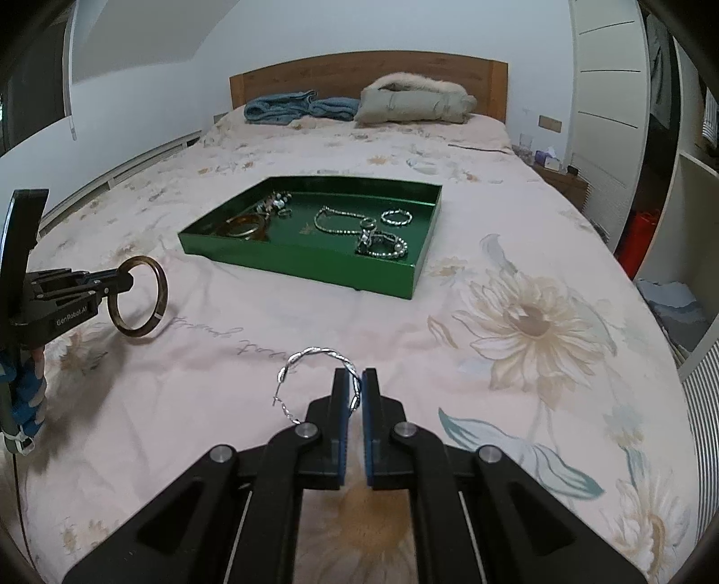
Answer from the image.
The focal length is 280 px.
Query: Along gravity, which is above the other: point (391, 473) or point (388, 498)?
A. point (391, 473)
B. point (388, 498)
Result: A.
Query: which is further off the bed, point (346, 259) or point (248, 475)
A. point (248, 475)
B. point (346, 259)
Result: A.
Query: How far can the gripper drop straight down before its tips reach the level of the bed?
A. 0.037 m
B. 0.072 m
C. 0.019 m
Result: A.
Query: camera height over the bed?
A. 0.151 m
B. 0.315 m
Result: A.
